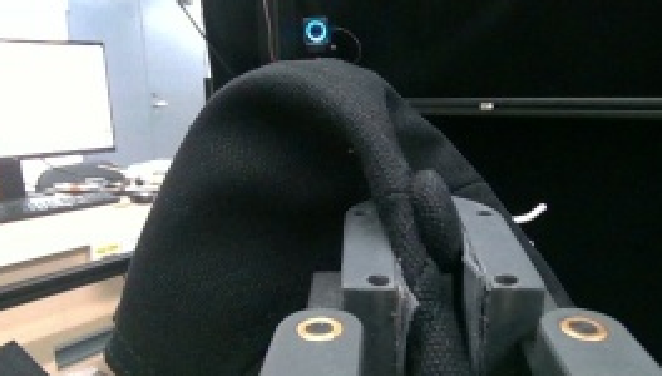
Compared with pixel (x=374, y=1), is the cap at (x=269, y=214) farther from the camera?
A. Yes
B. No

B

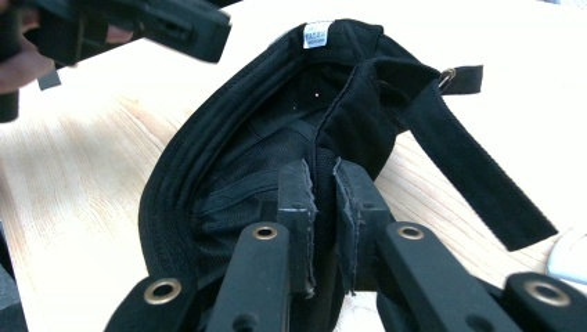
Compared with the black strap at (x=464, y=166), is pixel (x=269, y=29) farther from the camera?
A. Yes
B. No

A

